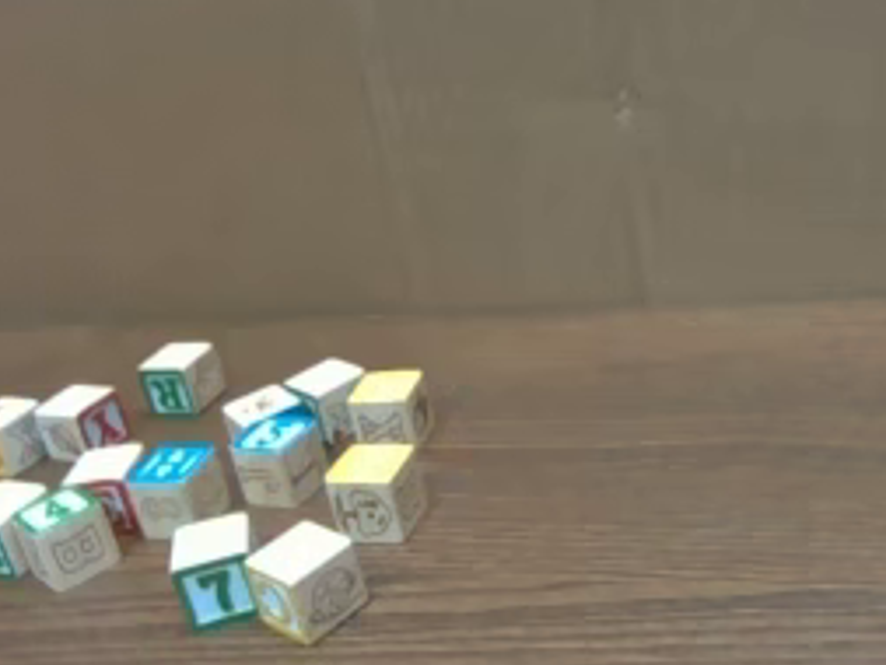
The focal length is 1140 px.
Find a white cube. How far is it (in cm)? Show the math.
Position in the image: (309, 582)
Endpoints: (259, 616), (354, 550)
Size in pixels = √((354 − 259)² + (616 − 550)²) = 116 px
Real size ≈ 4.2 cm
Depth = focal length × real size / size in pixels = 1140 × 4.2 / 116 = 41.3 cm
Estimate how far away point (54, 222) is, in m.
0.783
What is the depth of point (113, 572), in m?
0.487
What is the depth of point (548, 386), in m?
0.584
